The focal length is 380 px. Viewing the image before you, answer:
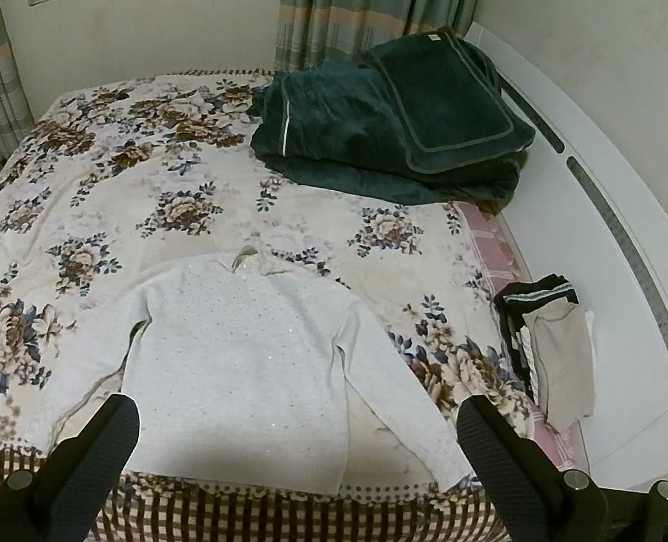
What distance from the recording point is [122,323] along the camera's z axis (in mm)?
736

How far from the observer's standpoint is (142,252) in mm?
867

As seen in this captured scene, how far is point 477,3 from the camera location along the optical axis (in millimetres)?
1353

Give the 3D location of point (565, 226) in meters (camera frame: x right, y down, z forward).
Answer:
(0.675, -0.135, 0.950)

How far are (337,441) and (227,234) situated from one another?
58.0 centimetres

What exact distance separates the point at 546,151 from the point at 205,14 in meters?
1.550

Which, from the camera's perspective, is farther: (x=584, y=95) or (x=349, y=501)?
(x=584, y=95)

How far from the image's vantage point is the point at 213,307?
800 mm

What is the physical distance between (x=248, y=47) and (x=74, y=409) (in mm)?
1689

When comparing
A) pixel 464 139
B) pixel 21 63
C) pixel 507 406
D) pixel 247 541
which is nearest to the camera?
pixel 247 541

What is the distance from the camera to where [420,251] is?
3.356ft

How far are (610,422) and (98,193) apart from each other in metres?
1.533

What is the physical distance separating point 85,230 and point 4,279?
0.912 ft

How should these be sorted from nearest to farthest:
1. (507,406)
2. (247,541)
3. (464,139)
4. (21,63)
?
(247,541) → (507,406) → (464,139) → (21,63)

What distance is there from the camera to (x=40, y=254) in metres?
0.796

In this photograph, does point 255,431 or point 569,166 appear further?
point 569,166

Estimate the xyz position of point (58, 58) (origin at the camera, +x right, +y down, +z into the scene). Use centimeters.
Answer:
(-140.8, -116.1, 137.0)

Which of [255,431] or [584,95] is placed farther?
[584,95]

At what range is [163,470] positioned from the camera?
1.869 ft

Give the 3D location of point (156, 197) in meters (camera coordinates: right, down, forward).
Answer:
(-0.500, -0.216, 0.984)

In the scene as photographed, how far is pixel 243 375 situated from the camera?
2.342ft

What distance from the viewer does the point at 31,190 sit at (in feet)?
3.042

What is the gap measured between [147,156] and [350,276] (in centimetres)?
75.8
